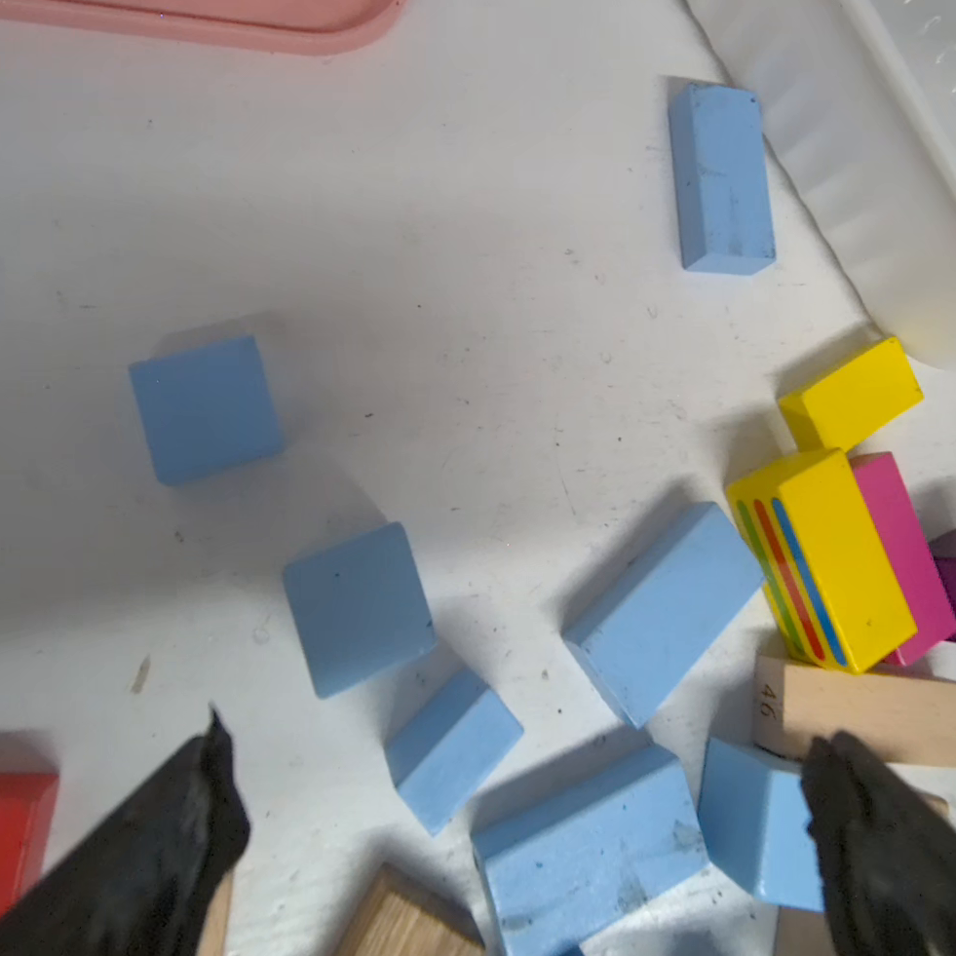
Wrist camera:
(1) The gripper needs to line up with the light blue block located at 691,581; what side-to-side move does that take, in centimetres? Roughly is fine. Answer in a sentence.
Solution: For the fingers to line up with the light blue block located at 691,581, the hand should shift 5 centimetres to the right.
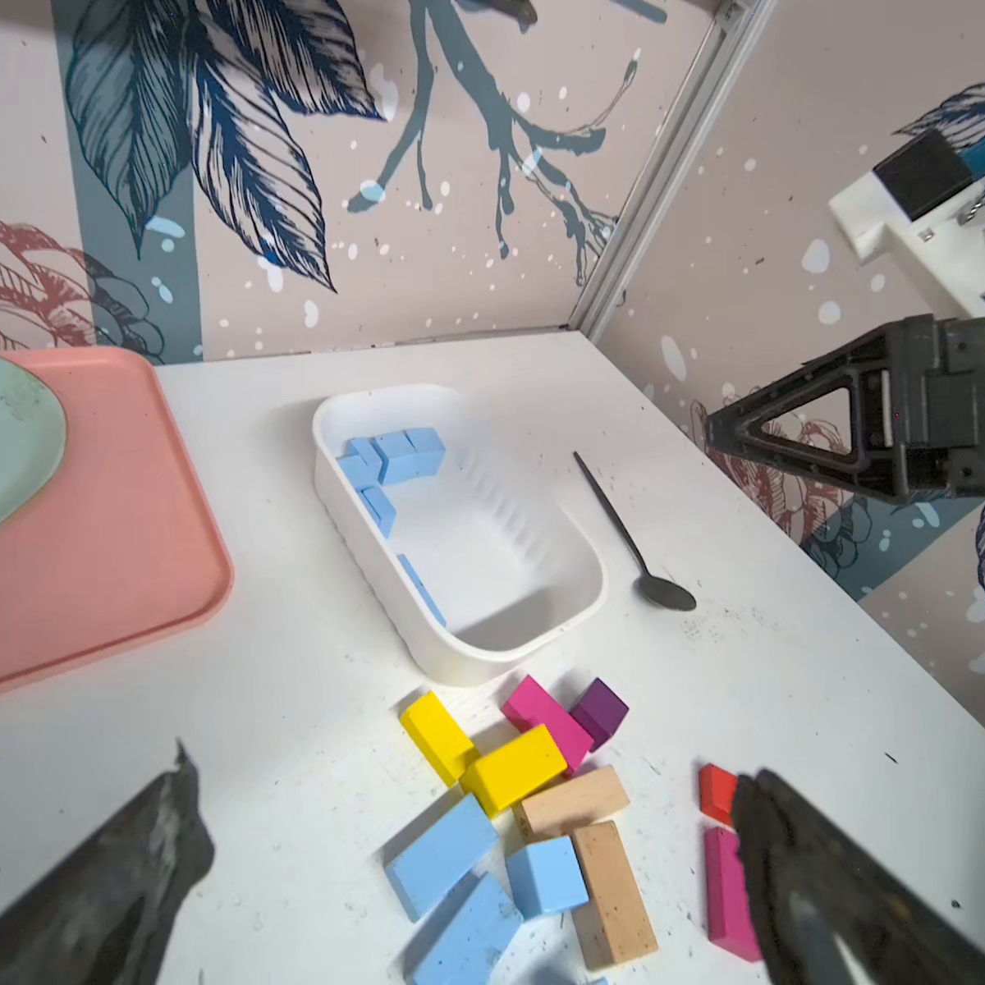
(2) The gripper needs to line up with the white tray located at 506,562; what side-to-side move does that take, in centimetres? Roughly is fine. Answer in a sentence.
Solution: For the fingers to line up with the white tray located at 506,562, the hand should shift 4 centimetres to the right.
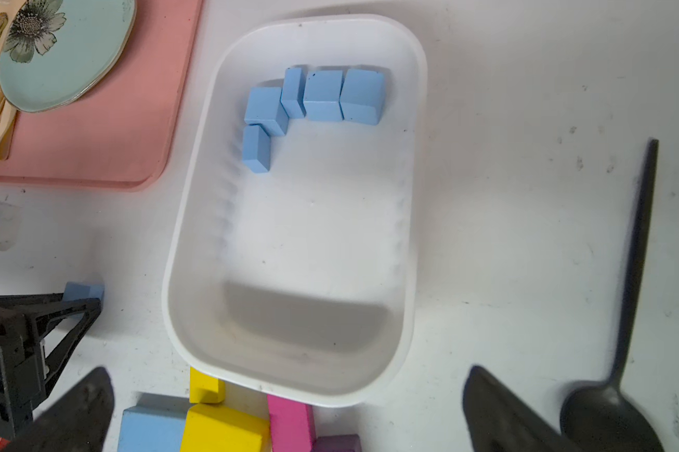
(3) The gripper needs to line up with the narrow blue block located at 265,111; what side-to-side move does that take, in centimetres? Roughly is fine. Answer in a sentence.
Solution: For the fingers to line up with the narrow blue block located at 265,111, the hand should shift 2 centimetres to the left.
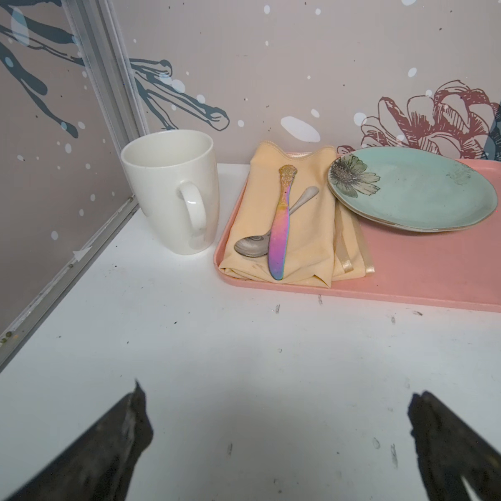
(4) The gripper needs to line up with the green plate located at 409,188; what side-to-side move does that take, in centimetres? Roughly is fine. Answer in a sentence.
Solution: For the fingers to line up with the green plate located at 409,188, the hand should shift 18 centimetres to the right.
